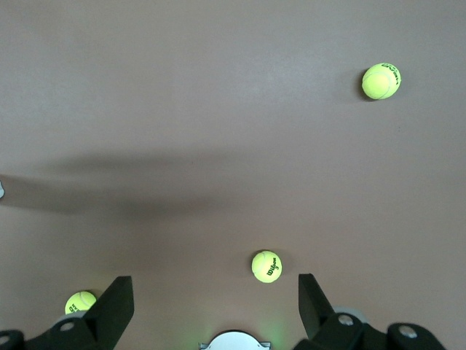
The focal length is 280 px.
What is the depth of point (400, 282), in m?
0.68
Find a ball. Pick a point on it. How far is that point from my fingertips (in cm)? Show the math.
Where the fingertips would meet: pixel (216, 278), depth ≈ 16.4 cm
Ball: pixel (382, 78), depth ≈ 51.3 cm
Forward = object depth - fingertip depth = 51.3 - 16.4 = 34.9 cm
Right of the fingertips ≈ 28.2 cm
Down from the fingertips ≈ -23.9 cm
Total distance = √(forward² + right² + down²) = √(34.9² + 28.2² + (-23.9)²) = 50.8 cm
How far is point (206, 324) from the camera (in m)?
0.72
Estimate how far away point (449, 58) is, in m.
0.55
